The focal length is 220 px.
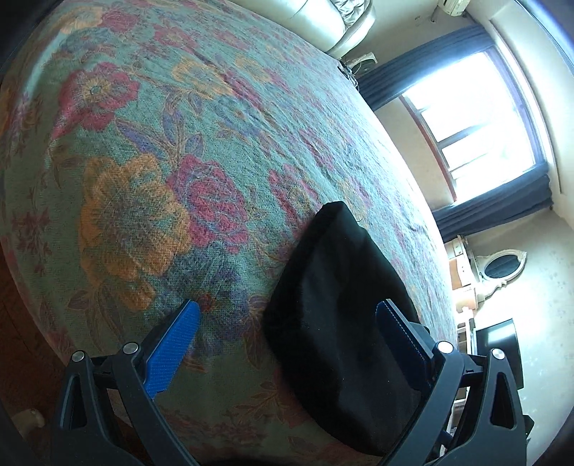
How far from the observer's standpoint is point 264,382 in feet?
0.380

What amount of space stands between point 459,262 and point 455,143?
1718 millimetres

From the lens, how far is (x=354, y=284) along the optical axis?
0.173 metres

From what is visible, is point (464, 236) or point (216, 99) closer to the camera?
point (216, 99)

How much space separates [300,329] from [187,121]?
0.164 m

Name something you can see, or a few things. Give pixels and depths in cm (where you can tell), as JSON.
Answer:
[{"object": "black pants", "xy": [345, 316], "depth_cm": 15.7}, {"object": "oval mirror", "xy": [502, 266]}, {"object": "floral bedspread", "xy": [150, 150], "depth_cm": 10.7}, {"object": "TV", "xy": [498, 344]}]

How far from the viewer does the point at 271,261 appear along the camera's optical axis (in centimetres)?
15.5

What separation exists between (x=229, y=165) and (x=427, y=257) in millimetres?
784

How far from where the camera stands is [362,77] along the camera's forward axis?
2.163 m

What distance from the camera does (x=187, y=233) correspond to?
0.370 ft

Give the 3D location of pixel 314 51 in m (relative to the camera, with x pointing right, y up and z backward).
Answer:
(0.126, 0.884, -0.746)

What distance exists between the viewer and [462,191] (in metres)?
2.523

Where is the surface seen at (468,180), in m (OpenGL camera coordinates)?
(2.751, 0.898, -2.405)

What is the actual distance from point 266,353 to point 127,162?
0.142 meters

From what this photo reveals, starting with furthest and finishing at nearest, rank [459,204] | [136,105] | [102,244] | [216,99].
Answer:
1. [459,204]
2. [216,99]
3. [136,105]
4. [102,244]

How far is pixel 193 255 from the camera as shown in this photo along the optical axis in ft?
0.368

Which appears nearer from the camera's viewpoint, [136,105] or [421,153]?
[136,105]

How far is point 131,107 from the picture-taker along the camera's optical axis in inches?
3.95
